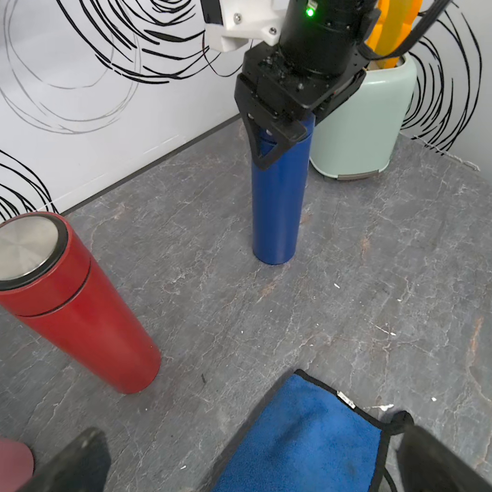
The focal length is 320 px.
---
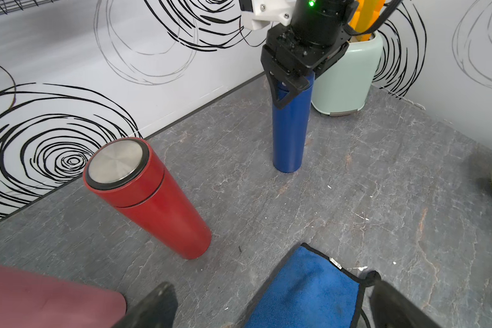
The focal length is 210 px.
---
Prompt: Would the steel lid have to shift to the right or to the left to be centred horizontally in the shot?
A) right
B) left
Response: A)

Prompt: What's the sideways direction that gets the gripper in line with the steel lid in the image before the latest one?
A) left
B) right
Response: A)

